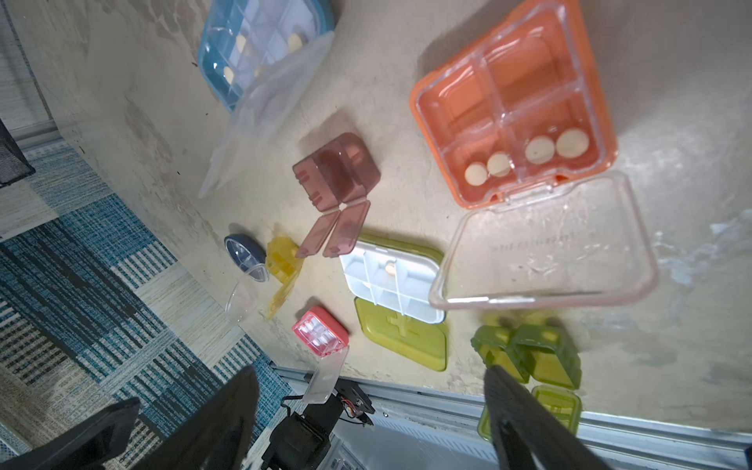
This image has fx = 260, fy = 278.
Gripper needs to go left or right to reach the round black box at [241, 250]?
left
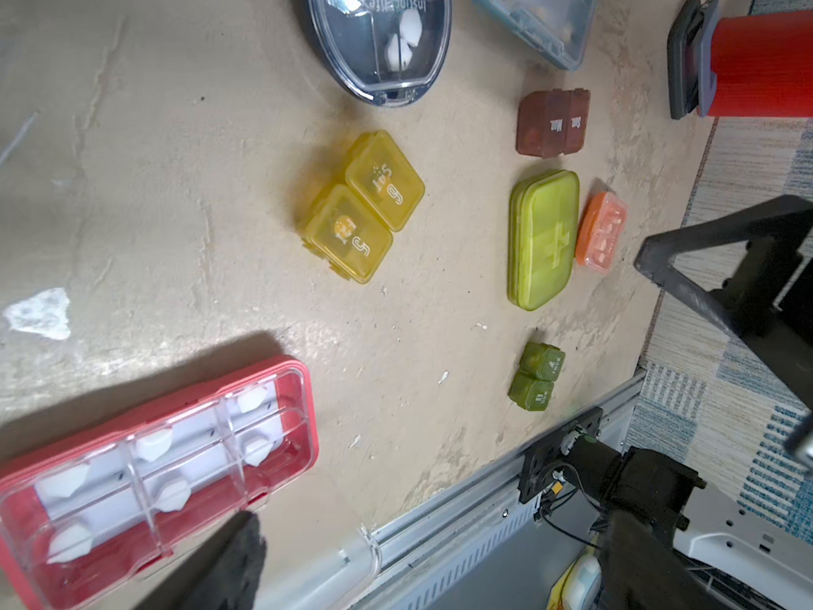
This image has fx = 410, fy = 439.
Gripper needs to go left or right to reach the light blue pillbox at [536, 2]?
right
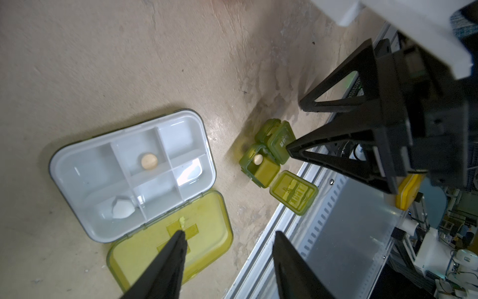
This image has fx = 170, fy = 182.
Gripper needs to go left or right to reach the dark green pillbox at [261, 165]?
right
